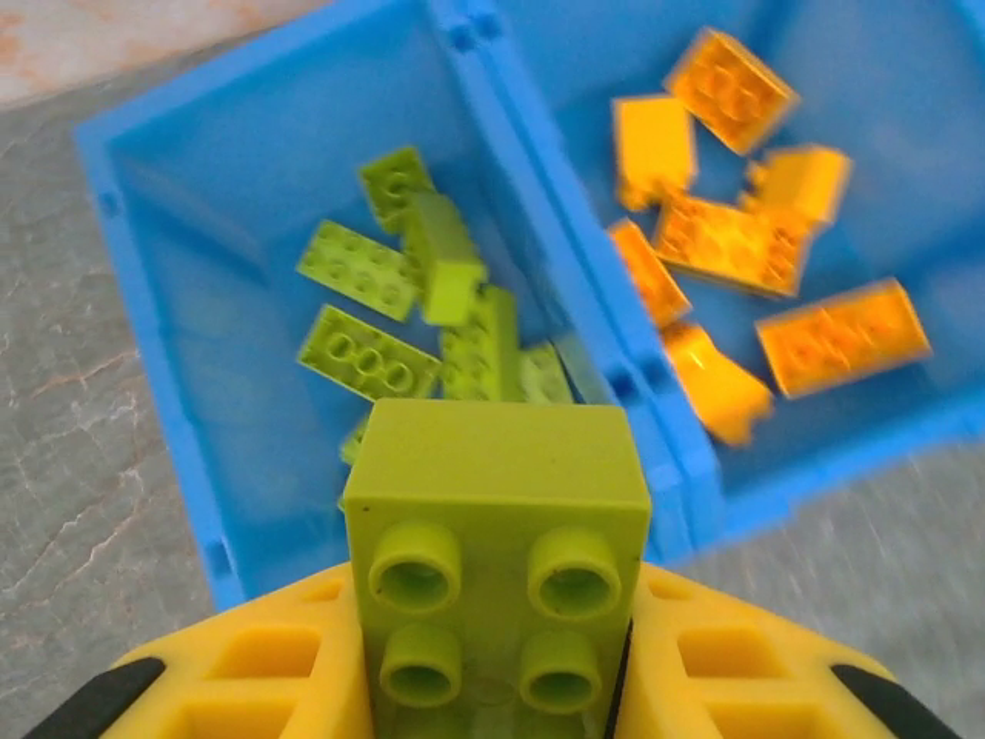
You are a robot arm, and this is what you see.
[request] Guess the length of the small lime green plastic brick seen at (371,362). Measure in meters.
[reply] 0.068 meters.
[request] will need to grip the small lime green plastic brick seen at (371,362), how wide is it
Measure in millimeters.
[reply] 32 millimeters.
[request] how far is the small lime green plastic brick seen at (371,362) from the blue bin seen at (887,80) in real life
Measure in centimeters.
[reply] 24.0 centimeters.
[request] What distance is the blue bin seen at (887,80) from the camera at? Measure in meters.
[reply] 0.224 meters.
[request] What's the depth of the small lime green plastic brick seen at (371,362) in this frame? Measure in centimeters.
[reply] 29.2 centimeters.
